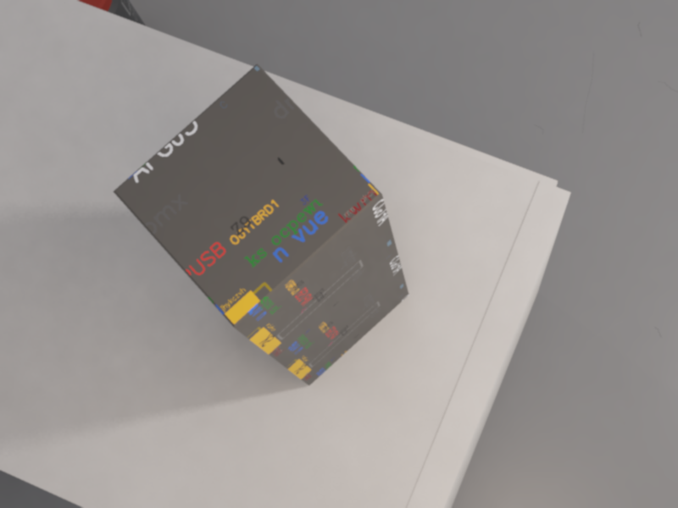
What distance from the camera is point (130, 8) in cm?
95.2

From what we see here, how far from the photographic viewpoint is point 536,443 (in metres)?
0.938

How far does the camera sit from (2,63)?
70.1 cm

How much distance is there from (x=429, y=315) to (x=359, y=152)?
0.097 metres

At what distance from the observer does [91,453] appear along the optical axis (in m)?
0.651

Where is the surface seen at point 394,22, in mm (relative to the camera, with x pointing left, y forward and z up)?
(-46, 1017, 191)

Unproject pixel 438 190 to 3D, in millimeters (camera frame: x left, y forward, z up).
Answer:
(-53, 660, 34)

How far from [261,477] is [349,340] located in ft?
0.281

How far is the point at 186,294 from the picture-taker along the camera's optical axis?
66.3 centimetres

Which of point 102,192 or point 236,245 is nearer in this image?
point 236,245

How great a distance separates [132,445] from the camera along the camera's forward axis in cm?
64.9

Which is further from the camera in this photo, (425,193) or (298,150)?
(425,193)

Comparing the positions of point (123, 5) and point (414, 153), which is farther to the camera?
point (123, 5)

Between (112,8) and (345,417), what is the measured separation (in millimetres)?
417

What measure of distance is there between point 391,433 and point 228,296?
22.3cm

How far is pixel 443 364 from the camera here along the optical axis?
0.641 meters

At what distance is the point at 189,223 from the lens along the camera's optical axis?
445mm

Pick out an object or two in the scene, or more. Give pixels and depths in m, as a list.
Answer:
- box (272,226): 0.442 m
